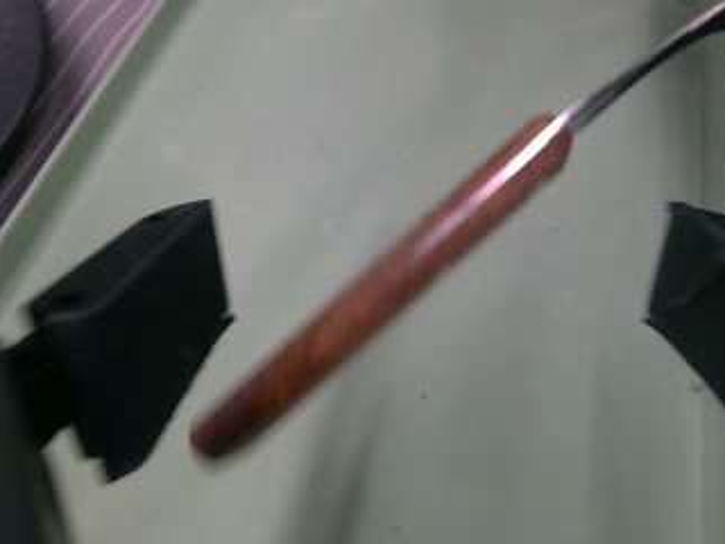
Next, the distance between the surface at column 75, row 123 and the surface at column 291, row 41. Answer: I get 99 mm.
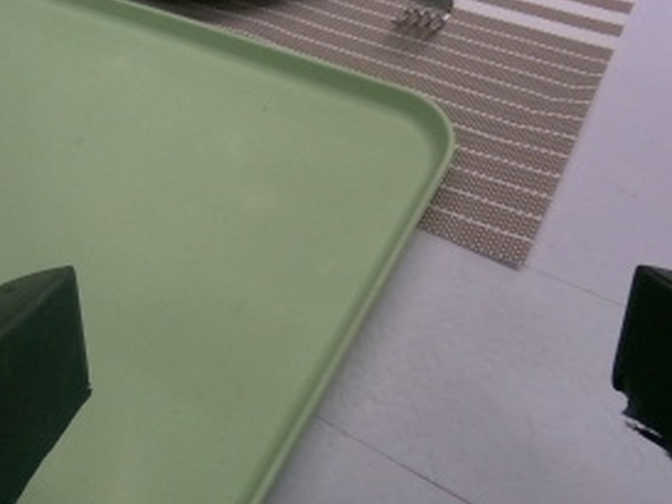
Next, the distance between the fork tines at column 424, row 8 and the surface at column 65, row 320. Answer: I get 284 mm.
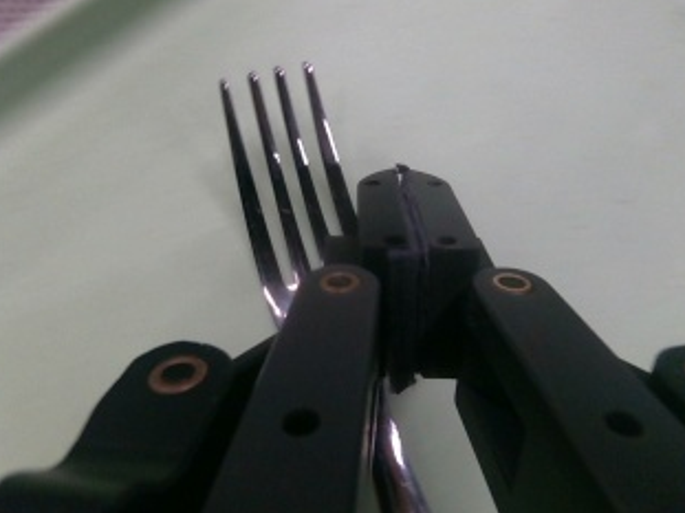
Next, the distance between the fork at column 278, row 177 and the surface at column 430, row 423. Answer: I get 63 mm.
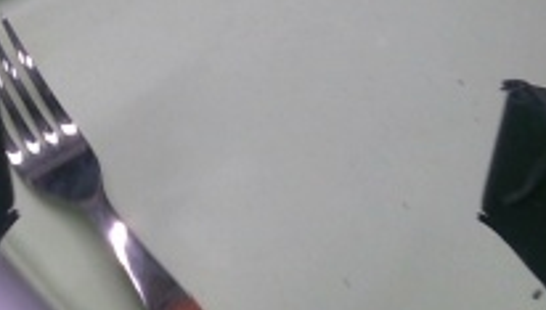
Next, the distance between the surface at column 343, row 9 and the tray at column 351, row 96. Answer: I get 44 mm.
